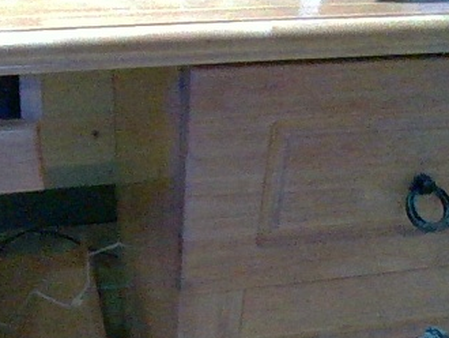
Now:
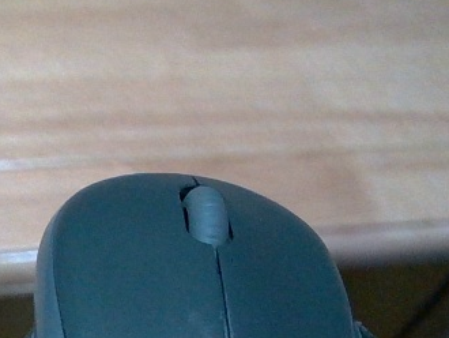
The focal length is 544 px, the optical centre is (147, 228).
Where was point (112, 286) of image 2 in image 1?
out of view
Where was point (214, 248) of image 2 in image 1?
out of view
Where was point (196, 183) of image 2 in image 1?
out of view
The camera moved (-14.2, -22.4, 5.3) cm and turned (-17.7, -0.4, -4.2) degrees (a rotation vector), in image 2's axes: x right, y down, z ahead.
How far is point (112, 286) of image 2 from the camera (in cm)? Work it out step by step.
Match in image 1: out of view, so can't triangulate
Depth by eye ≈ 8.3 cm
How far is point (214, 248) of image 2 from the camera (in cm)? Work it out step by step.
Match in image 1: out of view, so can't triangulate
Depth by eye ≈ 9.0 cm
